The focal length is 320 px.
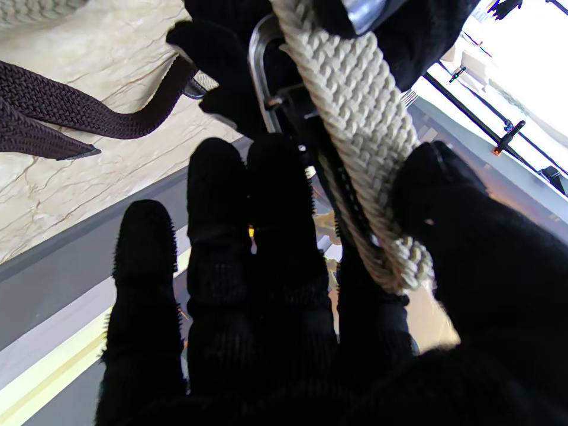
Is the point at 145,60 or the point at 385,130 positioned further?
the point at 145,60

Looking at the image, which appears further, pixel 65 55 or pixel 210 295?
pixel 65 55

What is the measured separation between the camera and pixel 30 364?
0.309m

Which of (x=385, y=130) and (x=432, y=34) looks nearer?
(x=385, y=130)

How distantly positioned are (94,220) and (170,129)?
6.11 inches

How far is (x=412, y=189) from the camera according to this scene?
8.6 cm

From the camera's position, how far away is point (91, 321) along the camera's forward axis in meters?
0.348

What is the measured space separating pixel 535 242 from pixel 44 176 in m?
0.369

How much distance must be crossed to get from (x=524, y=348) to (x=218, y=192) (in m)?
0.085

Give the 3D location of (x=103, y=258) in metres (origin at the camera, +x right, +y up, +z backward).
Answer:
(-0.220, -0.056, -0.395)

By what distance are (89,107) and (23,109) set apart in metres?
0.049

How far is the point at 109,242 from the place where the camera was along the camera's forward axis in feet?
1.347

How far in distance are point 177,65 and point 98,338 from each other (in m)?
0.291

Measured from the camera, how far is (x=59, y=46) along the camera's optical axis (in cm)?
22.4

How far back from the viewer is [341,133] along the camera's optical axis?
9.6 cm

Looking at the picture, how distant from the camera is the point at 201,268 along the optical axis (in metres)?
0.101

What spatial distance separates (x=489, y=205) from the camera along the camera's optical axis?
70 mm

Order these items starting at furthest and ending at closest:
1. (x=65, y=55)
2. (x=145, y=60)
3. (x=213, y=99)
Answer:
(x=145, y=60) → (x=65, y=55) → (x=213, y=99)

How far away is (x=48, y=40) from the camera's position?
0.215 meters

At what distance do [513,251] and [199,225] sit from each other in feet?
0.274

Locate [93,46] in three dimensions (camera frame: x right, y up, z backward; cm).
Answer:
(-14.3, 12.5, -24.3)

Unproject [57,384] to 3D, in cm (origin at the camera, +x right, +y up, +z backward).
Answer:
(-21.5, -16.2, -30.6)

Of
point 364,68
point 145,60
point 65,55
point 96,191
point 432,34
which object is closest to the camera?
point 364,68
